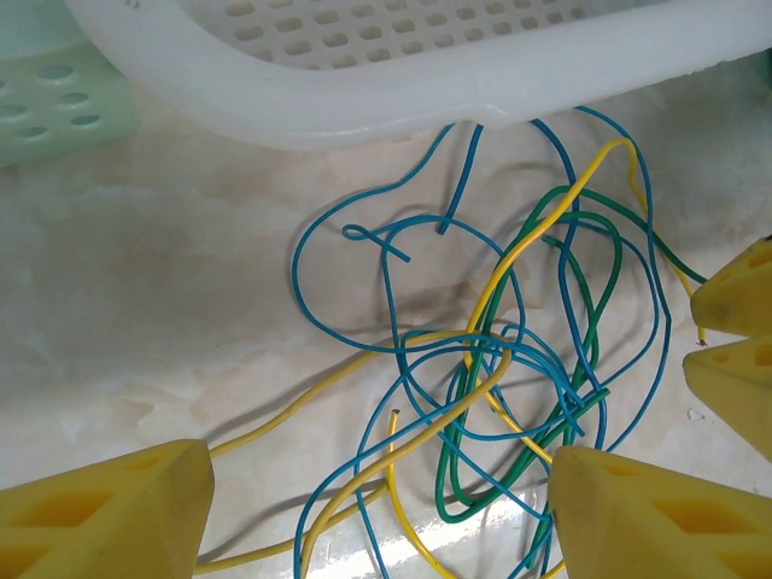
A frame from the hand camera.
Query: In the wrist camera image, does the white basket located at (274, 72) need to be moved right or left to be at the teal basket located at (65, 101)?
Result: Left
Query: To be at the teal basket located at (65, 101), must the white basket located at (274, 72) go farther from the camera or closer to it?
Result: Farther
